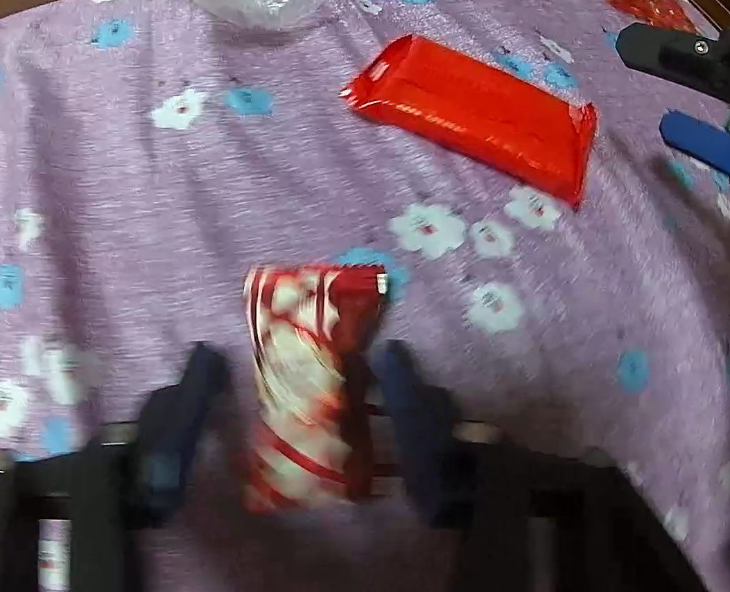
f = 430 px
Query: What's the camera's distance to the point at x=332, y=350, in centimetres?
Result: 11.3 cm
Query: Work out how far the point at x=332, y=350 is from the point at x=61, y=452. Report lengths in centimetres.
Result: 9.1 cm
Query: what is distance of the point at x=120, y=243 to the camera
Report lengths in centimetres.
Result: 13.2 cm
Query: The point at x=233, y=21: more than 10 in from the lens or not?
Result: no
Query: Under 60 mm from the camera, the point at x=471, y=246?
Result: no
